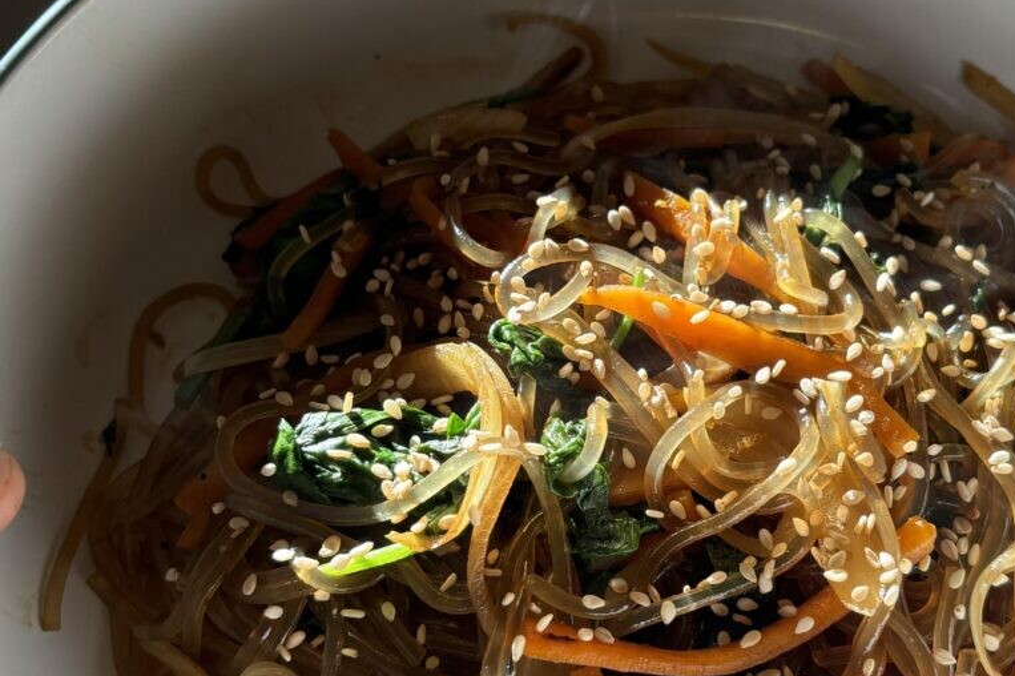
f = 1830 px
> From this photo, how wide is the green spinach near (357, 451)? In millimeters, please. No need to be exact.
14 mm
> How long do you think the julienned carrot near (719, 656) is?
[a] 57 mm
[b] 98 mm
a
